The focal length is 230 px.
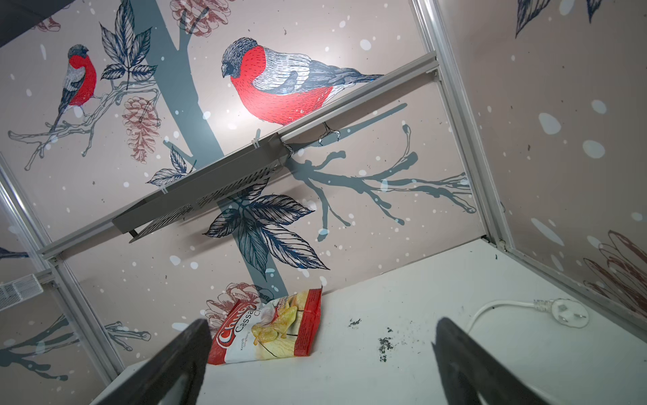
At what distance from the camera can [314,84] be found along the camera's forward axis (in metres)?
0.575

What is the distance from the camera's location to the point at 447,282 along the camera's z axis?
0.465 m

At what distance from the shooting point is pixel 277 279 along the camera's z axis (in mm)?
669

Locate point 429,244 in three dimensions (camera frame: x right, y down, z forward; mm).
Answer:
(287, 115, 607)

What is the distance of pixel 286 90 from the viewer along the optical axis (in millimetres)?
586

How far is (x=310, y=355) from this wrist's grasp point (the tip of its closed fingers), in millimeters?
416

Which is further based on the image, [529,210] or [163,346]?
[163,346]

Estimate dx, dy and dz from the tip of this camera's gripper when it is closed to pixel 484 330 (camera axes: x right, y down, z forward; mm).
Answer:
(241, 133, 243)

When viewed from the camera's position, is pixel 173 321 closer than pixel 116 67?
No

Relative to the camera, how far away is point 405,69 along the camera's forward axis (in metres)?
0.509

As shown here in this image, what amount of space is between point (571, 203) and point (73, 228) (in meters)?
1.189

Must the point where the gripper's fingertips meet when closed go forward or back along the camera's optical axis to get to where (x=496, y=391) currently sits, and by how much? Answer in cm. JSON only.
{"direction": "back", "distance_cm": 3.3}

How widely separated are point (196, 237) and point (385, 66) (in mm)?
677

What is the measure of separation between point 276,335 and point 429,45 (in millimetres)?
689

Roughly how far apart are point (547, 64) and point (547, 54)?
0.011m

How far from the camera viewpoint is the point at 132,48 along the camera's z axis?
2.001 ft

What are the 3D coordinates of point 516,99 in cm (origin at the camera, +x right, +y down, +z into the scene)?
(30.7, -14.7, 35.8)

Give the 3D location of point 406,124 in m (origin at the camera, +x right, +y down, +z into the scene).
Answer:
(0.209, -0.172, 0.565)

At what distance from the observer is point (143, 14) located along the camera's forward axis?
1.952 feet

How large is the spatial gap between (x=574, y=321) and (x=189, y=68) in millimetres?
880

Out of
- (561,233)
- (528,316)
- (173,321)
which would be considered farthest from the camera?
(173,321)

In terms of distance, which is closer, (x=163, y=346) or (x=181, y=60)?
(x=181, y=60)

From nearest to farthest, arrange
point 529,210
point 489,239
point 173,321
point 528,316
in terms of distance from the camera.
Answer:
point 528,316
point 529,210
point 489,239
point 173,321

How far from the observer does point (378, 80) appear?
517 mm

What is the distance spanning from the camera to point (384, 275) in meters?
0.581

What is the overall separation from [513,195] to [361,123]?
1.181 feet

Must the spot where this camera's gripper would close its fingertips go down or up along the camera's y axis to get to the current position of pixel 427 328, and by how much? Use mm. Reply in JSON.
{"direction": "down", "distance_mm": 154}
